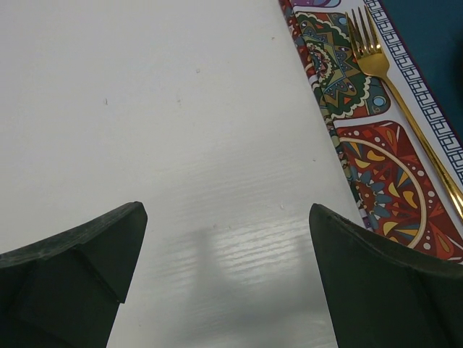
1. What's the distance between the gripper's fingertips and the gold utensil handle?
Roughly 156 mm
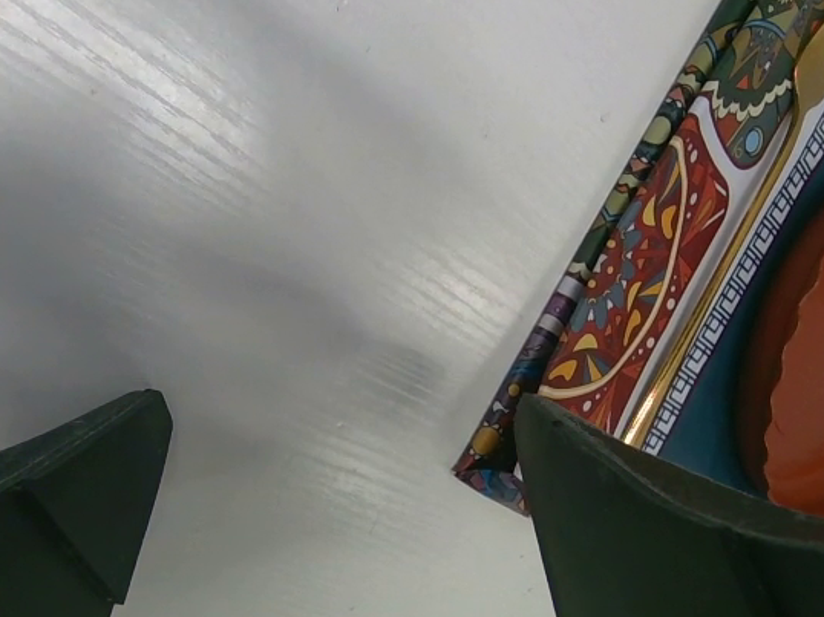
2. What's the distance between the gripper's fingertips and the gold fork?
Roughly 211 mm
